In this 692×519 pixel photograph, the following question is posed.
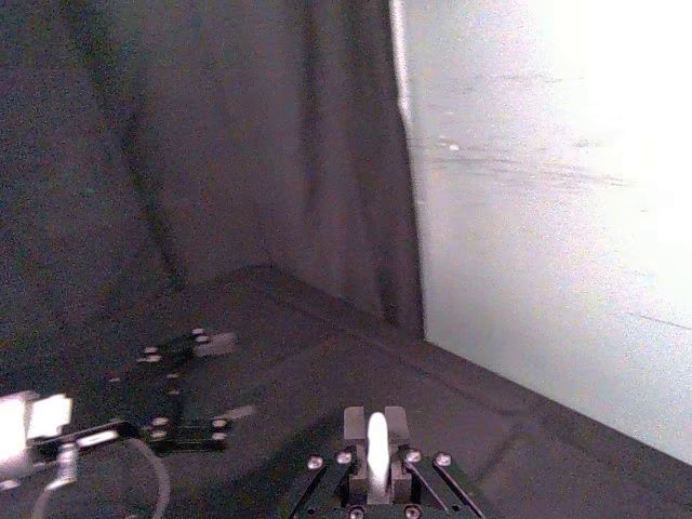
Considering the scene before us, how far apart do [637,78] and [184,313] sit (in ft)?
2.405

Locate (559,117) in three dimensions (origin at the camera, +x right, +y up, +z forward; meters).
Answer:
(0.311, 0.208, 0.614)

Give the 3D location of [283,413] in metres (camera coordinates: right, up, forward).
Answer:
(-0.067, -0.168, 0.464)

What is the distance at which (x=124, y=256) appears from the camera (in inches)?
28.58

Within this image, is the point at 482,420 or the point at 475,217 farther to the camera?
the point at 475,217

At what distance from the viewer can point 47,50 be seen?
583 millimetres

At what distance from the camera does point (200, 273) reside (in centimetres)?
81.7

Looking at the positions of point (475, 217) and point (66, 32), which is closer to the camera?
point (66, 32)

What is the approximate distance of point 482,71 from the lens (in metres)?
0.677

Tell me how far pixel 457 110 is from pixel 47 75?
2.071 feet

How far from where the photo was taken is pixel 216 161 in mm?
759

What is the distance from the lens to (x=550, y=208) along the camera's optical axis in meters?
0.674

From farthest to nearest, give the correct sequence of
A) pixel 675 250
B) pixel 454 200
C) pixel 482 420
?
pixel 454 200
pixel 675 250
pixel 482 420

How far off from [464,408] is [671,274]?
0.381m

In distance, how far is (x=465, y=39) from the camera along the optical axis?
26.77 inches

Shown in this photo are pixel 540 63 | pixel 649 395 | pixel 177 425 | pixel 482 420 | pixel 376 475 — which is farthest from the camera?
pixel 649 395

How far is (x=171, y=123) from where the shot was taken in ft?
2.304

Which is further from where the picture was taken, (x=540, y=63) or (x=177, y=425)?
(x=540, y=63)

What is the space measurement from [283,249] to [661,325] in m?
0.649

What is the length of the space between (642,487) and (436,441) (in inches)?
6.44

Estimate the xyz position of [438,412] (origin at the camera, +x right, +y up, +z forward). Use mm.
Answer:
(95, -155, 432)

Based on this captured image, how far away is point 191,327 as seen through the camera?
66.5 cm

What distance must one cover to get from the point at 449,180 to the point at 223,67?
446 millimetres
